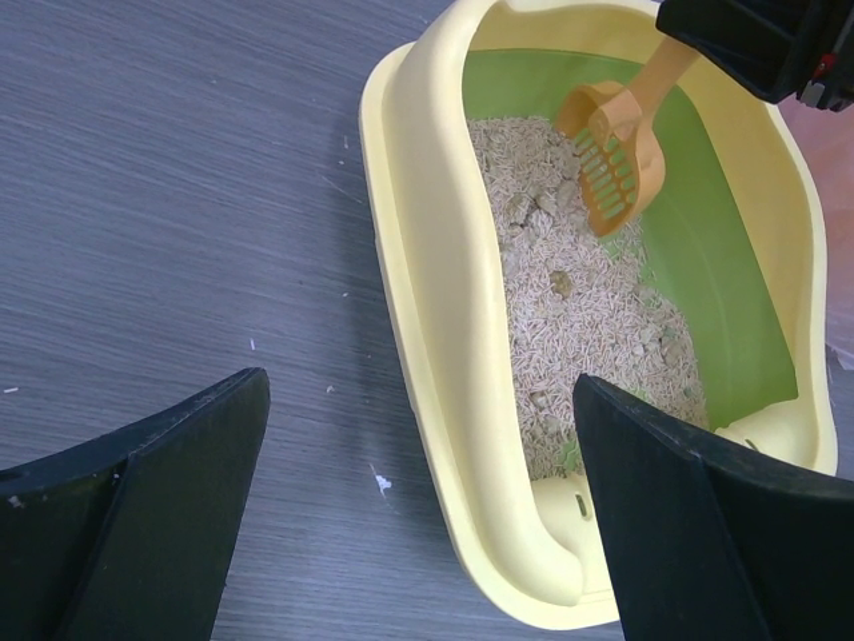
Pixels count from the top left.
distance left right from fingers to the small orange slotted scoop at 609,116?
right: 4.8 inches
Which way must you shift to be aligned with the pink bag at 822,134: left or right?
right
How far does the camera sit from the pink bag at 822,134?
14.6 inches
